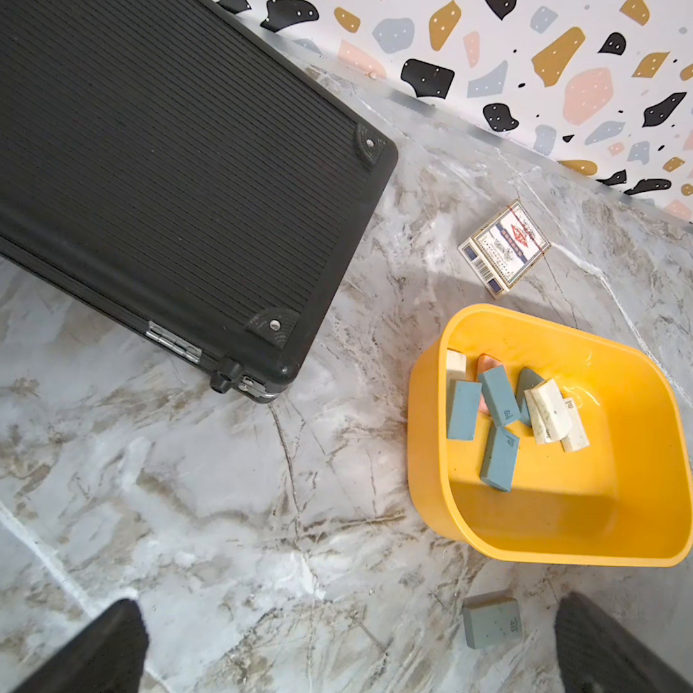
> For a student exercise: find the displacement, in the gripper frame, from the fingertips to the small flat packet. Give it in inches.
right 5.7 inches, up 0.2 inches and forward 13.7 inches
> How far in front of the tool tip does the storage box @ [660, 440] sit along the tool axis, ignoring sideways offset, in inches?
9.6 inches
> Side of the blue eraser with respect to the end effector: left or right?
right
> Moving forward 6.3 inches along where it's aimed, does the hand stay short of the blue eraser? Yes or no?
yes
> The storage box is on the left or the right of the end effector?
right
